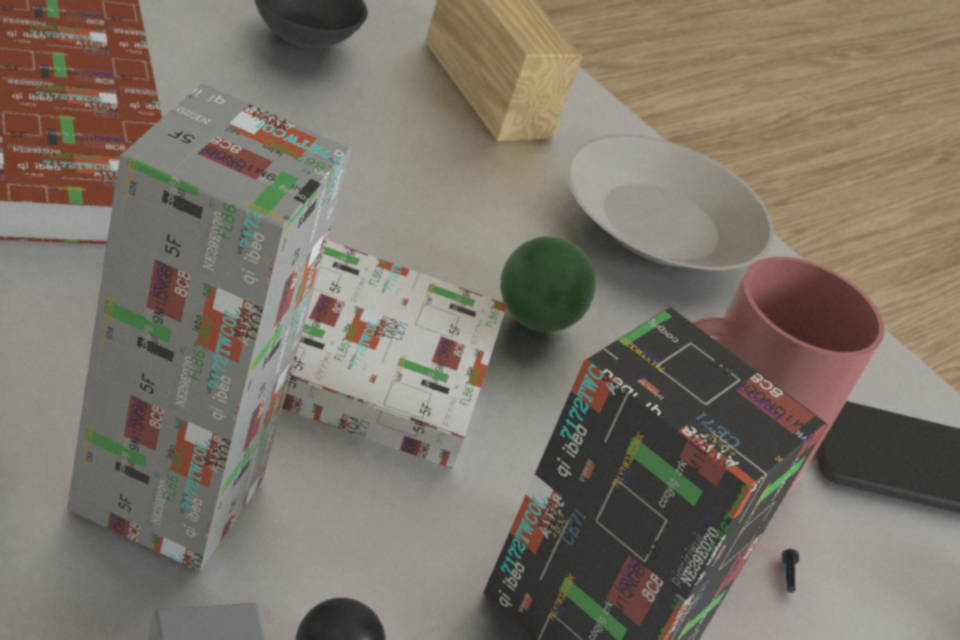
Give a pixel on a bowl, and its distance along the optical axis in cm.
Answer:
(313,20), 108.0 cm

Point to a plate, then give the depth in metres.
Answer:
[669,202], 1.026 metres

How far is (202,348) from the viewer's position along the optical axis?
0.60 meters

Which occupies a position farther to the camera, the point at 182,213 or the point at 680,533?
the point at 680,533

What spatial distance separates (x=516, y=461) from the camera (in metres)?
0.79

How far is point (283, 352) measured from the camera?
0.65m

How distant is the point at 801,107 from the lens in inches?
111.30

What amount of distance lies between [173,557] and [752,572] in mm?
303

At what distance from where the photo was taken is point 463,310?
84.0 cm

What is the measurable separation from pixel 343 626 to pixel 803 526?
303mm

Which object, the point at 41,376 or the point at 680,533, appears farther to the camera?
the point at 41,376

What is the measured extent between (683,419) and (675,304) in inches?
13.46

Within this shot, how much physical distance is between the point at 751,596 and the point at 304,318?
0.928ft

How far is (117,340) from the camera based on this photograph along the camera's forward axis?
615 mm

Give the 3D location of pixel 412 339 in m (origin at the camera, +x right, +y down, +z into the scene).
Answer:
(-0.037, 0.011, 0.809)

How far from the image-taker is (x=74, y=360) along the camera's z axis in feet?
2.49

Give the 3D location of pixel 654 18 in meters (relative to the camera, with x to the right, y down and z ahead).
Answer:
(0.348, -0.601, 2.942)

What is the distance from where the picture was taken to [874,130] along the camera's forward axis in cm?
283.9

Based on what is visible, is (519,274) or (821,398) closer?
(821,398)
